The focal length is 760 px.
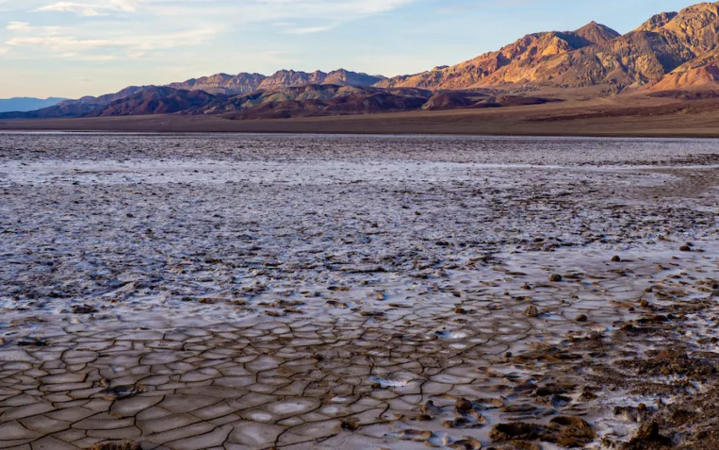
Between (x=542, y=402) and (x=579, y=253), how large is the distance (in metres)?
5.46

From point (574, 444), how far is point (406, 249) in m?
5.99

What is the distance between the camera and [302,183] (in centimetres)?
1943

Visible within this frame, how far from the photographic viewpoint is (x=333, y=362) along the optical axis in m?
5.44

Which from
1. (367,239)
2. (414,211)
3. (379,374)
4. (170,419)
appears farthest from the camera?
(414,211)

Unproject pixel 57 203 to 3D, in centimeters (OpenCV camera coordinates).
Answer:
(-583, -42, 1453)

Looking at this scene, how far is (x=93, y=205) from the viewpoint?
14.2m

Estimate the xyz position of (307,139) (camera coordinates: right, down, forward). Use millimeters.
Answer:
(-3734, -6162, 54914)

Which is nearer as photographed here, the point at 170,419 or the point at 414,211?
the point at 170,419

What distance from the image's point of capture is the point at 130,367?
526 cm

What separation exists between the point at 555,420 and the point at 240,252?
5.89m

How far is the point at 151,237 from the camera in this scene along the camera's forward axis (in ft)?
34.9

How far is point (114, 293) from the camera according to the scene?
7.34 m

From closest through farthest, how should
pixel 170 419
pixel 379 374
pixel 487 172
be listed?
pixel 170 419 → pixel 379 374 → pixel 487 172

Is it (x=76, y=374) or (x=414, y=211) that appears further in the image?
(x=414, y=211)

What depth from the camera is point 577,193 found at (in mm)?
17594

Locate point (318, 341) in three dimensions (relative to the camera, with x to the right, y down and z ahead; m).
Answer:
(-0.32, 0.91, 5.94)

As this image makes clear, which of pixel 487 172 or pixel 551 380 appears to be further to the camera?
pixel 487 172

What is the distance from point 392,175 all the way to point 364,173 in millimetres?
1020

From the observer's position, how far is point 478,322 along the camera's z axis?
21.5 feet

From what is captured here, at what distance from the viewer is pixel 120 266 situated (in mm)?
8574

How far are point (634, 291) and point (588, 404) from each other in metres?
3.35

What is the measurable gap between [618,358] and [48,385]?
13.0 feet
